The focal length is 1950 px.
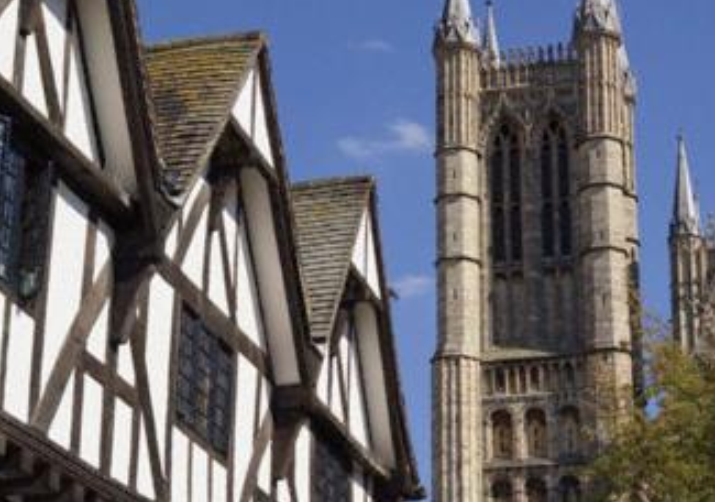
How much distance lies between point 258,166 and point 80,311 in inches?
158

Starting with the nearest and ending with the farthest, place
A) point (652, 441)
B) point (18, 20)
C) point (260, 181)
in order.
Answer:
point (18, 20) < point (260, 181) < point (652, 441)

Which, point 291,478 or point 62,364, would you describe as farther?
point 291,478

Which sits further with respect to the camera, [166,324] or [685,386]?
[685,386]

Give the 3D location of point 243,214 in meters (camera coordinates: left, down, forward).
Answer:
(1.06, -0.34, 18.22)

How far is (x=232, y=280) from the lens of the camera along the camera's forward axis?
17575 mm

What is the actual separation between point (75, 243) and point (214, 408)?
9.82 ft

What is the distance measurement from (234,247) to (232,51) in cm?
185

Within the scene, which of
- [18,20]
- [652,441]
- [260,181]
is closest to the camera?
[18,20]

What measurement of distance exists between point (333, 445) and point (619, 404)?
9.26 m

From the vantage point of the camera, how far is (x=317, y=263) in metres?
20.3

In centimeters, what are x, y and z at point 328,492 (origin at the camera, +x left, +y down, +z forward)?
(29, 244, 1972)

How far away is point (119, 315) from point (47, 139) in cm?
165

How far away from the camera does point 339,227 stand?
20974mm

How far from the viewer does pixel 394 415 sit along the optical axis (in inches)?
851

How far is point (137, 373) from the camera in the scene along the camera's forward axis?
15087mm

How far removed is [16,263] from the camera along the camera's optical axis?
13.5 metres

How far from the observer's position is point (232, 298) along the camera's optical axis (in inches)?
691

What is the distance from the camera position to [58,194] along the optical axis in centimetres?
1418

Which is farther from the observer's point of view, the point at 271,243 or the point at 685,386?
the point at 685,386

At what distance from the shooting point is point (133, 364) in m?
15.1

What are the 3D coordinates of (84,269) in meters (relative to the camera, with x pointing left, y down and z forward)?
(2.00, 0.14, 14.44)

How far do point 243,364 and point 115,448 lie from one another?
333 cm
